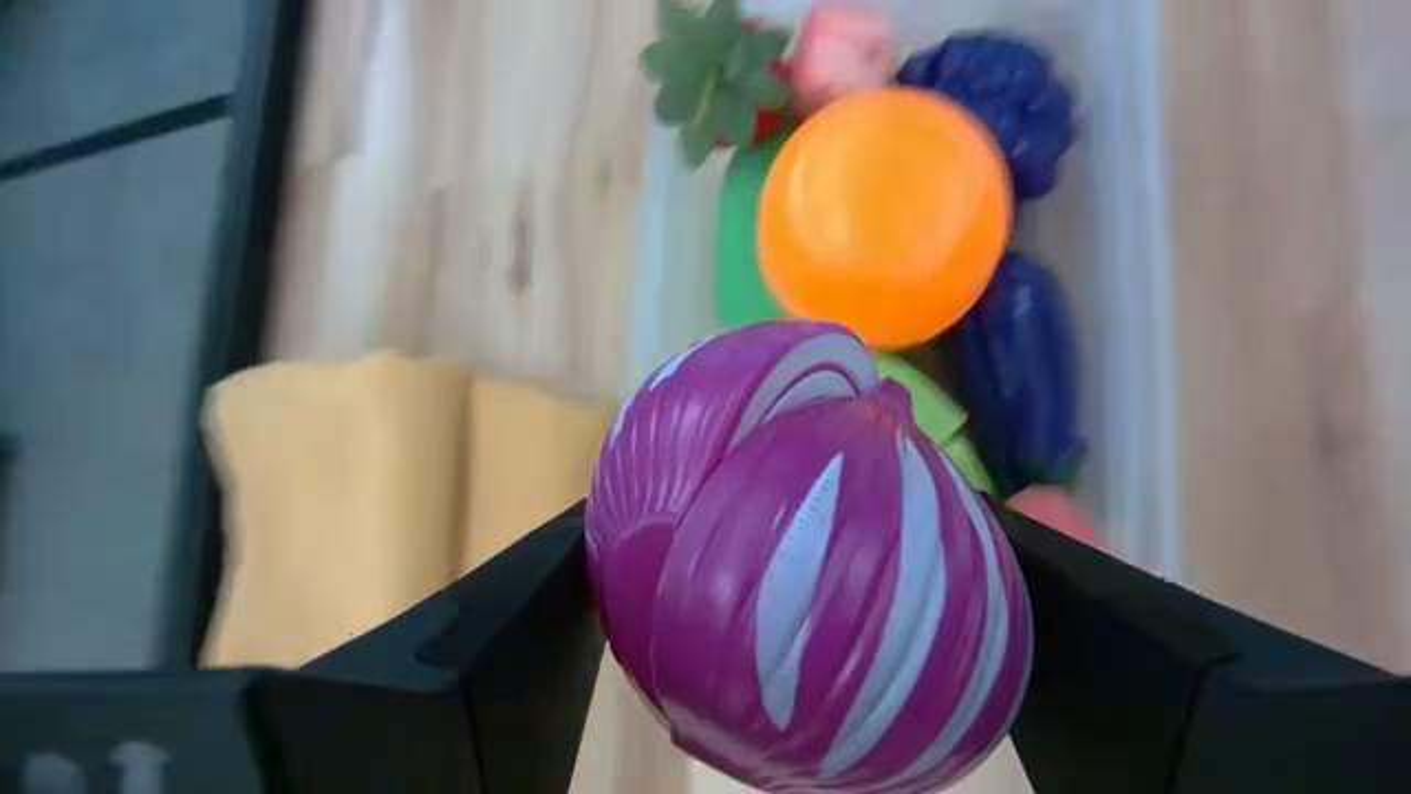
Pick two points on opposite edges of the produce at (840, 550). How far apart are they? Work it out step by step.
Real size ≈ 4.0 cm
Endpoints: (639, 691), (955, 470)
Apparent size = √((955 − 639)² + (691 − 470)²) = 386 px
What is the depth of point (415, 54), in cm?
31.8
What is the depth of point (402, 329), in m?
0.30
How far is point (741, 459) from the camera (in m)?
0.07
